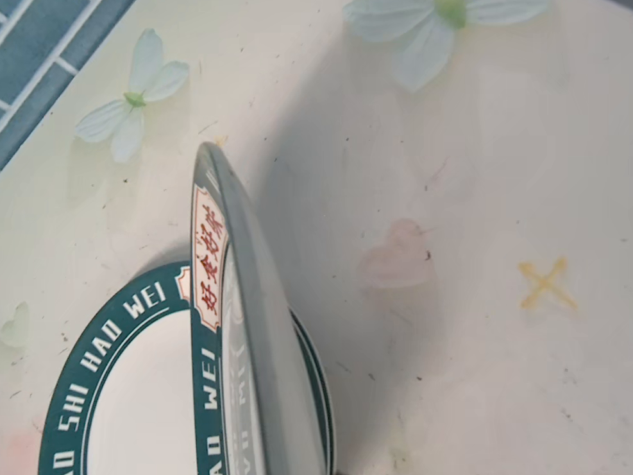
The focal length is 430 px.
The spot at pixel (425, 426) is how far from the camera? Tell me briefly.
About 19.2 centimetres.
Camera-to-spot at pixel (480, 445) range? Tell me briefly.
Its depth is about 18.1 centimetres.
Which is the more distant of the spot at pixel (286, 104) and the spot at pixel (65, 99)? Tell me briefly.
The spot at pixel (65, 99) is further away.
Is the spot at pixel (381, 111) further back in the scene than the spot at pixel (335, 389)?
Yes.
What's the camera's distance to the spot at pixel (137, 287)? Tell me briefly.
Maybe 25.8 centimetres.
